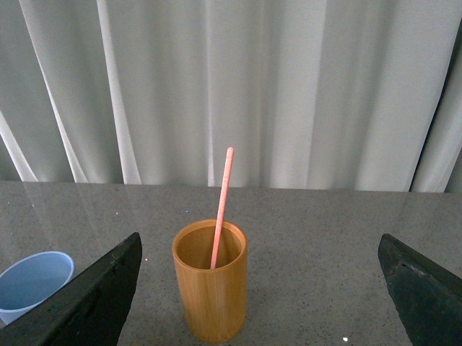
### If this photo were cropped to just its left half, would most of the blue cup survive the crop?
Yes

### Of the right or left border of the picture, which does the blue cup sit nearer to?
Left

